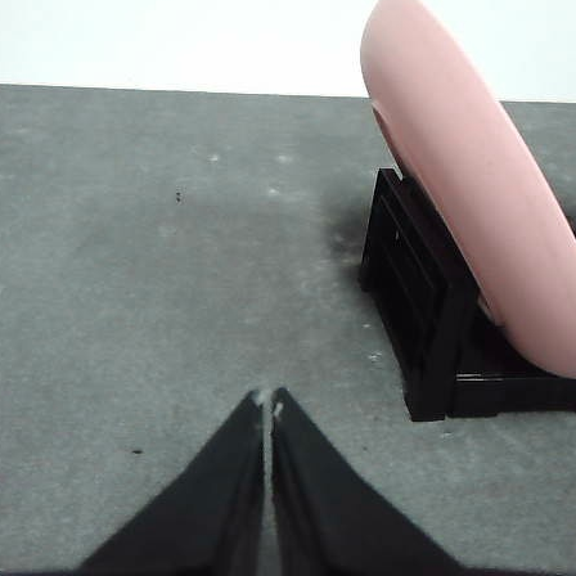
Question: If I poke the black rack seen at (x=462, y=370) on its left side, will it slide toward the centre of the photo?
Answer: no

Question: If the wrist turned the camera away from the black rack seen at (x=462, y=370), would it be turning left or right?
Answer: left

